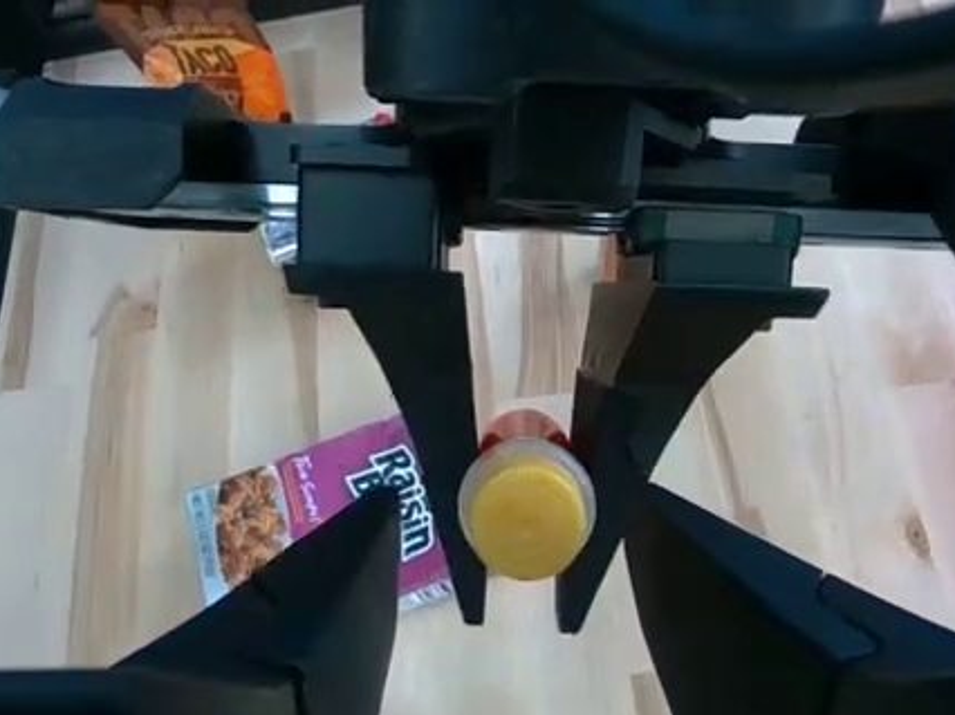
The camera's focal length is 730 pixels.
Which way and how far, horizontally and vertically, to line the fingers up with the small yellow-capped bottle seen at (525, 491), in centimeters? 0.2 left, 0.9 up
